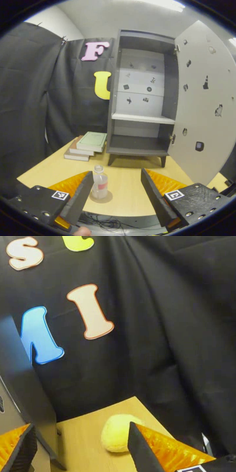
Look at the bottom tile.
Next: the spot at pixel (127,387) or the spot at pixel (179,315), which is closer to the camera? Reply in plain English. The spot at pixel (179,315) is nearer.
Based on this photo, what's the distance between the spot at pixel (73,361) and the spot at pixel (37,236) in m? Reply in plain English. I get 0.796 metres.
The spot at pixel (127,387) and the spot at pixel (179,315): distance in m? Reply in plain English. Best guess: 0.498 metres.
